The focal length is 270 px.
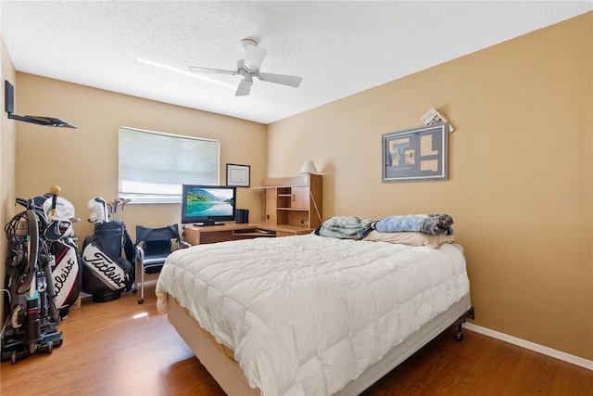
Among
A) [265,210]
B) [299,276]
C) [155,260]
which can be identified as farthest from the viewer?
[265,210]

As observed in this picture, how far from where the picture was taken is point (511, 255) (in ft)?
7.52

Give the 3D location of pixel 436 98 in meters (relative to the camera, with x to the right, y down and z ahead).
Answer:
(1.43, -1.01, 2.76)

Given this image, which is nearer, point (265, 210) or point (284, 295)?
point (284, 295)

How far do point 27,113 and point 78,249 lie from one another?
160 cm

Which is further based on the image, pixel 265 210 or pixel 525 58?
pixel 265 210

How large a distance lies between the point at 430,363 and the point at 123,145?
4108 millimetres

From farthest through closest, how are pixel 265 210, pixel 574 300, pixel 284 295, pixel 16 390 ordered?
pixel 265 210, pixel 574 300, pixel 16 390, pixel 284 295

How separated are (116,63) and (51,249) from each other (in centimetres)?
196

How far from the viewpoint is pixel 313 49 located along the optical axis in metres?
2.45

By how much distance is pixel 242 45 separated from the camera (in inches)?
92.3

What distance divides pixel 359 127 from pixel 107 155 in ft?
10.7

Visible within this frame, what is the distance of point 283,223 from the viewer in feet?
14.6

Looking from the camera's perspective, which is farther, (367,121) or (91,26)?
(367,121)

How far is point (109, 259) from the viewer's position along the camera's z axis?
10.2 ft

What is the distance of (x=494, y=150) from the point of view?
2.38 metres

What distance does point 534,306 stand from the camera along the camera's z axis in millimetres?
2184

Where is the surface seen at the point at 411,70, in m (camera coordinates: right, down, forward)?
(1.21, -1.35, 2.85)

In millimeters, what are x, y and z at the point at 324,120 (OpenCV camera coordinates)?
(413, -1138, 3959)

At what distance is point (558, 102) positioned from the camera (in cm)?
208

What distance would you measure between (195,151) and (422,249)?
138 inches

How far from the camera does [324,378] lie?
1134mm

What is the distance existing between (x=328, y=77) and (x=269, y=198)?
88.6 inches
